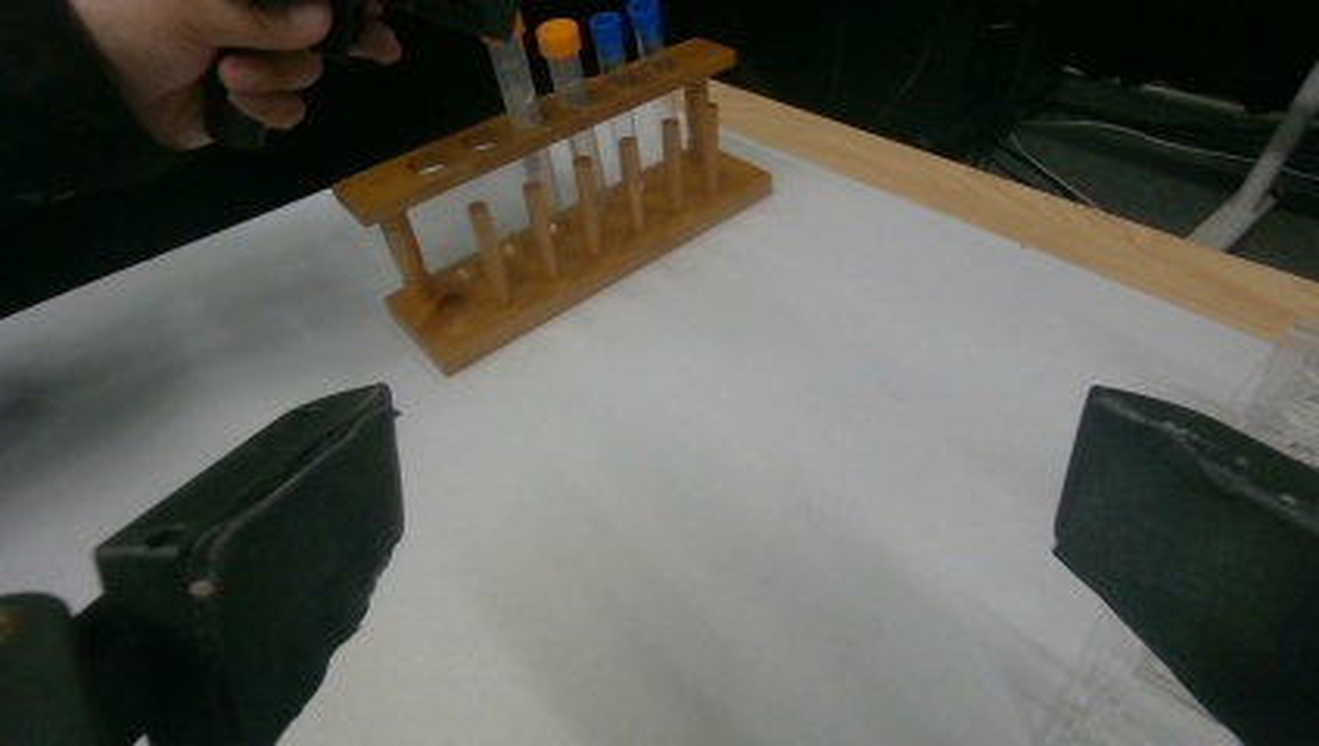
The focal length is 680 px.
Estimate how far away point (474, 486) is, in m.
0.294
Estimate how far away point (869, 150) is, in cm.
51.4
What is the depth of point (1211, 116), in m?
1.671
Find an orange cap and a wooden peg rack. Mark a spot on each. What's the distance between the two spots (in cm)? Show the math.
Orange cap: at (555, 32), depth ≈ 33.2 cm
Wooden peg rack: at (468, 306), depth ≈ 35.9 cm
Offset across the image ≈ 14.2 cm
Depth offset = 35.9 − 33.2 = 2.7 cm
Straight-line distance = √(offset across the image² + depth offset²) = √(14.2² + 2.7²) = 14.5 cm
